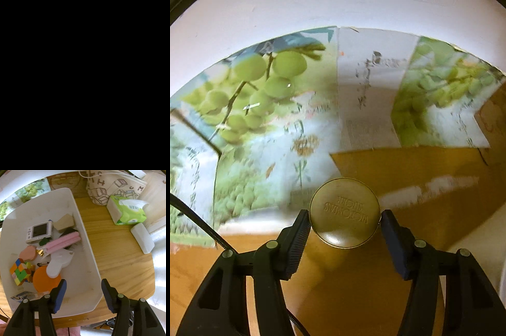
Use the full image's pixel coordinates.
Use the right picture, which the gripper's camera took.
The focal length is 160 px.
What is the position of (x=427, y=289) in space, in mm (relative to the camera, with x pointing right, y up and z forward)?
(34, -46, 40)

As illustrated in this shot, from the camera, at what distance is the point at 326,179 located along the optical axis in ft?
0.460

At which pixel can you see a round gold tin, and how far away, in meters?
(344, 212), 0.104 meters

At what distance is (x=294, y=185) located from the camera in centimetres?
13.8

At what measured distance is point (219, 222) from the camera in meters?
0.123

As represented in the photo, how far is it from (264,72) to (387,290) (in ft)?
0.638

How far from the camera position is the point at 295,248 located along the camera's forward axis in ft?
0.254

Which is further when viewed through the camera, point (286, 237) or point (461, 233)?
point (461, 233)

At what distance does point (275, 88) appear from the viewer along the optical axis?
0.108 metres

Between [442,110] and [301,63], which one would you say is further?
[442,110]

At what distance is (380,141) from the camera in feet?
0.510

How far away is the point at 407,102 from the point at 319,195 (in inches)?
5.08

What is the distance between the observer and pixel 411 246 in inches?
2.73

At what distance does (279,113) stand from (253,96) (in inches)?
1.26

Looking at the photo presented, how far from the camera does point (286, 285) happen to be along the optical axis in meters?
0.102

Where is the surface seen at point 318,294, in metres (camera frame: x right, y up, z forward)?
(-0.017, -0.102, 0.099)

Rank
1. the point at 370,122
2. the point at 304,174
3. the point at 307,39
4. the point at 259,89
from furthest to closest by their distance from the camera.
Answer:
1. the point at 370,122
2. the point at 304,174
3. the point at 259,89
4. the point at 307,39

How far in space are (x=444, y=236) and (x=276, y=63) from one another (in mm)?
199
